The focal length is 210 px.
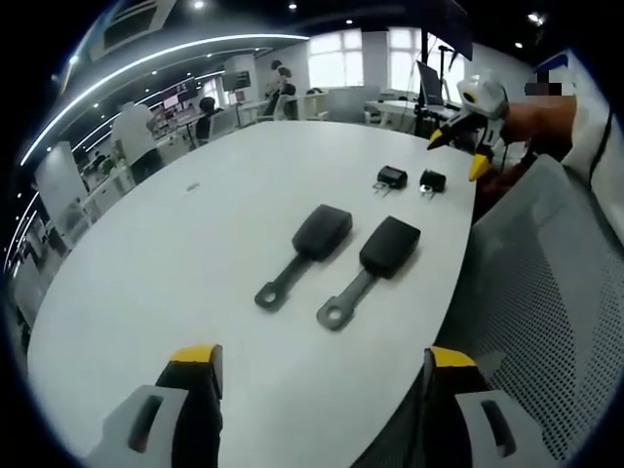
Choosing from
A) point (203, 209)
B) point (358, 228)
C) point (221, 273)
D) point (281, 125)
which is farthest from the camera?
point (281, 125)

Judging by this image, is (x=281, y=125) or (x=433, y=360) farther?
(x=281, y=125)

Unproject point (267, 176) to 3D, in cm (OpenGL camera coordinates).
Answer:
(-11.4, 15.4, -42.0)

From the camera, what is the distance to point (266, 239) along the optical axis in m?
0.28

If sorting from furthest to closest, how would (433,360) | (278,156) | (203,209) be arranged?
(278,156) > (203,209) > (433,360)

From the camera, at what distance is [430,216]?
0.30 metres

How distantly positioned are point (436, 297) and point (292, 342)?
0.16 meters

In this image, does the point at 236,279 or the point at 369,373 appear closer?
the point at 369,373

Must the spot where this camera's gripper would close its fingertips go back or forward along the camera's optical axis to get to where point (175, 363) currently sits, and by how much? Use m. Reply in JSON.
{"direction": "back", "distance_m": 0.047}

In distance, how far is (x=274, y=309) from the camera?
20.6cm

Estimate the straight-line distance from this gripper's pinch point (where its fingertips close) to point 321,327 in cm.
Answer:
7.7

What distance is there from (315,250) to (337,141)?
1.514 feet

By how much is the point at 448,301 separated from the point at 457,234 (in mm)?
129

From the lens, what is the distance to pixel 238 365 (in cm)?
16.3

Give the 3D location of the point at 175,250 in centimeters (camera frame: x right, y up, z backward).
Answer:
(-23.2, -0.3, -27.2)

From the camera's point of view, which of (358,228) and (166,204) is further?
(166,204)

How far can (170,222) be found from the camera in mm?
328

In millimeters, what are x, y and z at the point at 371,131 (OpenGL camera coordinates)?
(193, 439, -673)

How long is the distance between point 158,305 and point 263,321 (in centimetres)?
15.3

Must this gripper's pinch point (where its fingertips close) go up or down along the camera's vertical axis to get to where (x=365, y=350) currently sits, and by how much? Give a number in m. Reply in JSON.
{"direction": "down", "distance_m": 0.035}

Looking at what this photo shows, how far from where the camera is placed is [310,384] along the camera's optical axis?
0.15 metres

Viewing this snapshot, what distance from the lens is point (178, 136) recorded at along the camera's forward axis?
1.80 metres

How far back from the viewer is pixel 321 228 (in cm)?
24.8

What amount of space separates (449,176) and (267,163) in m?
0.45

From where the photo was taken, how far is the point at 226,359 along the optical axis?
16.6 centimetres

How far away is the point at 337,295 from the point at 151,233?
0.38 m

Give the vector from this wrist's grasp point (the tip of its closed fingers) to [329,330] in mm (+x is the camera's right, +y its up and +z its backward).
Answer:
(5, -20, -73)
